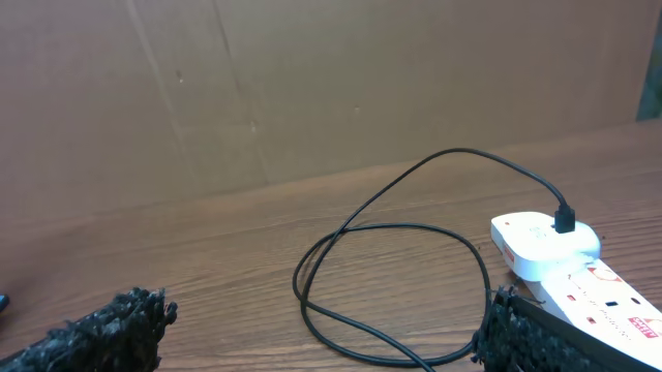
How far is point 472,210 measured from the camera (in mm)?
441

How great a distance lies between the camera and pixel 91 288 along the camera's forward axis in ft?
1.524

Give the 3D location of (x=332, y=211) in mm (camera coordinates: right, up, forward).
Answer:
(7, -41, 515)

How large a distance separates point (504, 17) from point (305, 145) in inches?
15.01

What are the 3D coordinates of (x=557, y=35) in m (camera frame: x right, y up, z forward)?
(0.360, 0.235, 0.522)

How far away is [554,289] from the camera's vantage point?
27.3 cm

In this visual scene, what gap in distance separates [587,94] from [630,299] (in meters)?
0.439

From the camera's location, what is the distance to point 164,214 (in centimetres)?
64.1

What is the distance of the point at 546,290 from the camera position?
0.275 metres

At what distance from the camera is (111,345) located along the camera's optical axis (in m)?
0.073

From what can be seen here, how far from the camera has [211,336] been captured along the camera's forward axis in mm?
341

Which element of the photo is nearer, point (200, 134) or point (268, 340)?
point (268, 340)

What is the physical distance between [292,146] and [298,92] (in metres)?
0.100

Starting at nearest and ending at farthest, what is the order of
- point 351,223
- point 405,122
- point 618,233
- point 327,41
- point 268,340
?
point 268,340 < point 618,233 < point 351,223 < point 327,41 < point 405,122

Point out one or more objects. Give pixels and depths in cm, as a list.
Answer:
- strip [610, 304]: 25.2 cm
- plug [564, 221]: 27.9 cm
- plain brown board wall [310, 83]: 57.4 cm

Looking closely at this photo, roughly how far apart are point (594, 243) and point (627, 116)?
0.453 metres

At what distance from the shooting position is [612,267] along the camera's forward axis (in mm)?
313

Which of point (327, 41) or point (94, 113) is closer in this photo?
point (327, 41)
